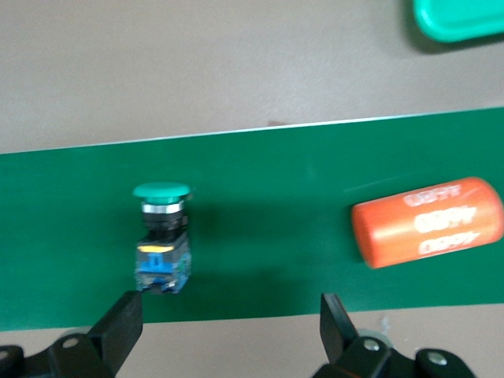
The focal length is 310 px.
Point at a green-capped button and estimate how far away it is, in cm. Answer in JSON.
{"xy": [158, 193], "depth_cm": 21.8}
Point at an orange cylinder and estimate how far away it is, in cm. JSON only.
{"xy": [455, 216], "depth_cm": 20.0}
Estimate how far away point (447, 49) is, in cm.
27.7
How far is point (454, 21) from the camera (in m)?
0.27
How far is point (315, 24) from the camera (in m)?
0.28
